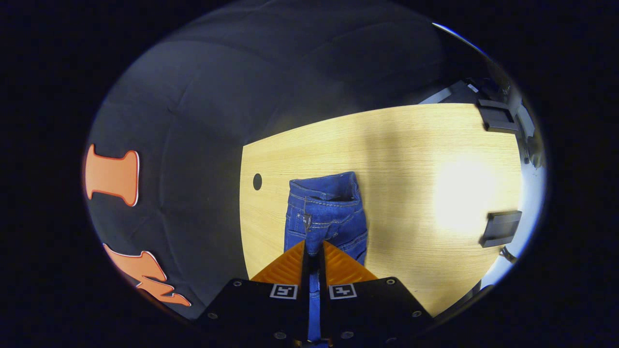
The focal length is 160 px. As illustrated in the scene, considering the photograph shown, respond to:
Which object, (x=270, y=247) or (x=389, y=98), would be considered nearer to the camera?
(x=270, y=247)

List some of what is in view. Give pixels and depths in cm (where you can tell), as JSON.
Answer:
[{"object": "jeans", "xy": [326, 213]}, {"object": "table", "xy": [410, 159], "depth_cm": 19.6}]

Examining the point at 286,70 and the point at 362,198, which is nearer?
the point at 362,198

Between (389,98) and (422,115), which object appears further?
(389,98)

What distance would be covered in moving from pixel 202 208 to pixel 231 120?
1.298ft

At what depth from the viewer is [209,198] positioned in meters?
0.47

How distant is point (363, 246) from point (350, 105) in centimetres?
81.0

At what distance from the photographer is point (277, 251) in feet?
1.29

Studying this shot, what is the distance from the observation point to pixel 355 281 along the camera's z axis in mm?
72

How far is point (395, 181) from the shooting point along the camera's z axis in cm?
21.0

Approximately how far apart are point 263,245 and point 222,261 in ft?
0.81

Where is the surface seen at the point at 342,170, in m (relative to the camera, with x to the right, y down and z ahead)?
(0.058, -0.016, 0.280)

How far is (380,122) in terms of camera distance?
0.23 metres

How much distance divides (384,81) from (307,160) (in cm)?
72.1

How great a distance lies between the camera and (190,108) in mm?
370

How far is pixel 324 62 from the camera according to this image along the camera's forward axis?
0.50 m

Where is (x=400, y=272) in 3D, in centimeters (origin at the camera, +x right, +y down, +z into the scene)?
(14.6, 17.3, 17.5)

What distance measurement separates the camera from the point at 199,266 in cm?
37.8
